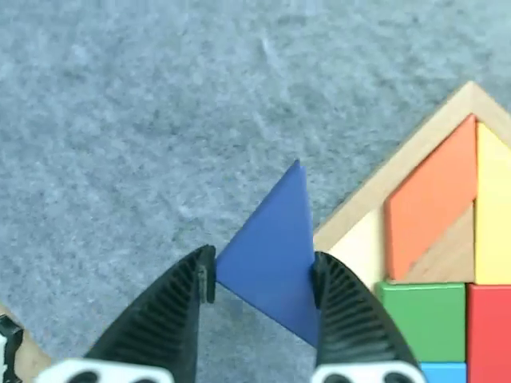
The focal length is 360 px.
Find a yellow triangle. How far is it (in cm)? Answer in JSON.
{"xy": [495, 215], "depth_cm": 15.2}
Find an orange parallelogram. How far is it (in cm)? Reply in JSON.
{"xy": [431, 191], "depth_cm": 15.4}
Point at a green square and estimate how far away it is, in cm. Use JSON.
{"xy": [423, 306], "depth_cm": 15.8}
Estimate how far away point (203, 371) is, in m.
0.179
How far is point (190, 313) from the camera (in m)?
0.097
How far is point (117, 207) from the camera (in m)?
0.175
